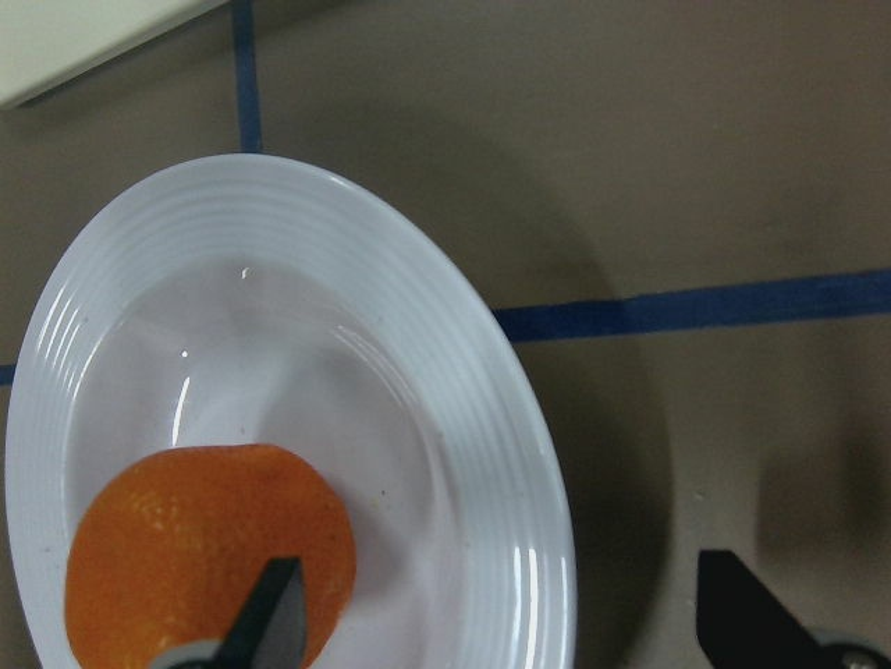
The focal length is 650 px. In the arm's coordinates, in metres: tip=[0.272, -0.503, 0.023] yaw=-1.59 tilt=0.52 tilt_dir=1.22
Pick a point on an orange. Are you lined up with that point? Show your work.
Orange: pixel (171, 549)
Spot straight below the gripper: (495, 567)
Offset right in the image: about -0.066 m
Offset up in the image: about 0.007 m
Image right, in the arm's axes = (cos(yaw), sin(yaw)) = (cos(-1.59), sin(-1.59)) = (-0.019, -1.000)
Image up, in the arm's axes = (-sin(yaw), cos(yaw)) = (1.000, -0.019)
Move = offset right * image right + offset up * image up = -0.066 * (-0.019, -1.000) + 0.007 * (1.000, -0.019) = (0.008, 0.066) m
New position = tip + move = (0.272, -0.503) + (0.008, 0.066) = (0.280, -0.437) m
Length of the move = sqrt(0.008^2 + 0.066^2) = 0.066 m
Lined up (within 0.02 m)? 0.066 >= 0.02, so no
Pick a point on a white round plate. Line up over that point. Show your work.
White round plate: pixel (245, 298)
Spot straight below the gripper: (495, 567)
Offset right in the image: about -0.085 m
Offset up in the image: about 0.072 m
Image right, in the arm's axes = (cos(yaw), sin(yaw)) = (cos(-1.59), sin(-1.59)) = (-0.019, -1.000)
Image up, in the arm's axes = (-sin(yaw), cos(yaw)) = (1.000, -0.019)
Move = offset right * image right + offset up * image up = -0.085 * (-0.019, -1.000) + 0.072 * (1.000, -0.019) = (0.074, 0.084) m
New position = tip + move = (0.272, -0.503) + (0.074, 0.084) = (0.346, -0.419) m
Length of the move = sqrt(0.074^2 + 0.084^2) = 0.112 m
Already lined up (within 0.02 m)? 0.112 >= 0.02, so no
